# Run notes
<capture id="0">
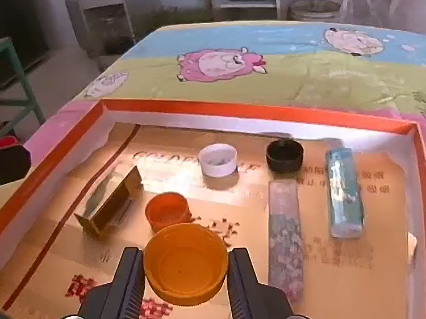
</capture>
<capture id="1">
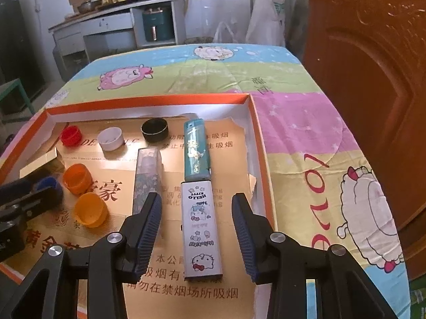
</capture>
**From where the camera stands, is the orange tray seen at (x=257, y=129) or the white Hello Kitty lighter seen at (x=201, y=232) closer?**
The white Hello Kitty lighter.

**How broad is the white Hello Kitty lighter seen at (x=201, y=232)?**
About 2.4 cm, judging by the image.

